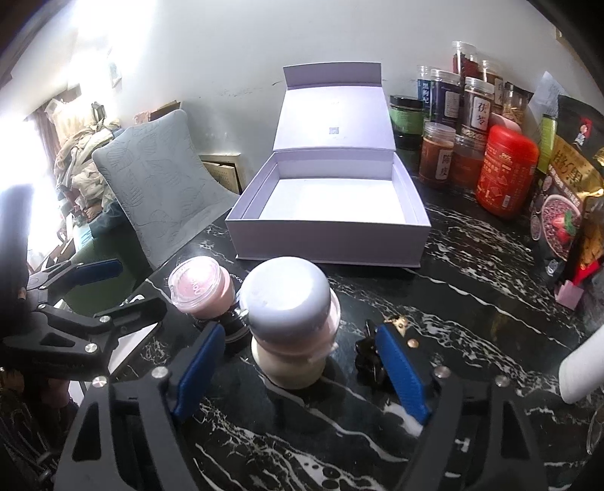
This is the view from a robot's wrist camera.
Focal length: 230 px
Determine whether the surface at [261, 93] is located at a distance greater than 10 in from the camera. yes
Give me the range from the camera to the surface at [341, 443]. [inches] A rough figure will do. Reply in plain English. The surface at [341, 443] sits 5 in from the camera.
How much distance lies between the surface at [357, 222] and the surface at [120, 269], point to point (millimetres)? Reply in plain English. A straight line from the surface at [357, 222] to the surface at [120, 269] would be 252 mm long.
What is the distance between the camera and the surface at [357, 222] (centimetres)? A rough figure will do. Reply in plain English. Looking through the camera, the surface at [357, 222] is about 22 cm away.
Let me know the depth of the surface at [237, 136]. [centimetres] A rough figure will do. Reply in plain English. The surface at [237, 136] appears at a camera distance of 83 cm.
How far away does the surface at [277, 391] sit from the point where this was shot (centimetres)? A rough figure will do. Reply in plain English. From the viewpoint of this photo, the surface at [277, 391] is 17 cm away.
